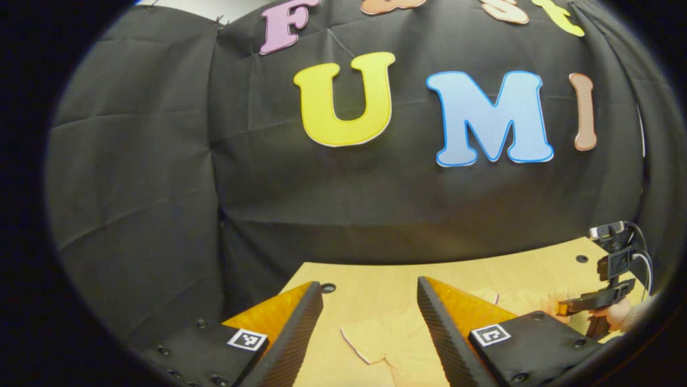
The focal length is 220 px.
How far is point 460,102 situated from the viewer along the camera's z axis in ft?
1.880

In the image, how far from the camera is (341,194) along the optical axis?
0.739 meters

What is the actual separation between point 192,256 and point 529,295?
121.9 cm

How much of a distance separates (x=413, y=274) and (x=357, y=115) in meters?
0.635

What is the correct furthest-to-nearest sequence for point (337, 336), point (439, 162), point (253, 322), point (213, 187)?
point (213, 187)
point (439, 162)
point (337, 336)
point (253, 322)

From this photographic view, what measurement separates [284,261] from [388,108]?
78.0 cm

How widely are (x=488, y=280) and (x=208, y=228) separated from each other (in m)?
1.123

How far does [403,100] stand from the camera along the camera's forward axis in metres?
0.642

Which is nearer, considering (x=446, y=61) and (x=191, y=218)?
(x=446, y=61)

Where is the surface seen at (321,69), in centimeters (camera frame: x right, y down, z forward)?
(-10.2, -54.7, 73.0)

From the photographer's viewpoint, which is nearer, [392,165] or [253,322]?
[253,322]

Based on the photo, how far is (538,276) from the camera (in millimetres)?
425

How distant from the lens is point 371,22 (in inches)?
25.96

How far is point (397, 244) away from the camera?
0.705m

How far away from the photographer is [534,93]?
1.506ft

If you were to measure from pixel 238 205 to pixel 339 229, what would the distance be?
0.478 meters

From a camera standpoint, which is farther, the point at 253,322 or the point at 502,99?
the point at 502,99

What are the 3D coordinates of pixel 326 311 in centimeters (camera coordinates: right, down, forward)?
(-5.8, 37.6, 53.0)

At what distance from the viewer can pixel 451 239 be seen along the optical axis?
0.645 metres

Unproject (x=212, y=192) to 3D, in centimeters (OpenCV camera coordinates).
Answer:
(-63.4, 0.0, 91.3)

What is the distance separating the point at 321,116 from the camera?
73.9 cm

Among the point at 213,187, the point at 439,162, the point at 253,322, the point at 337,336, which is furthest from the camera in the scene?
the point at 213,187

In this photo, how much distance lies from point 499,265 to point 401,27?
3.565ft
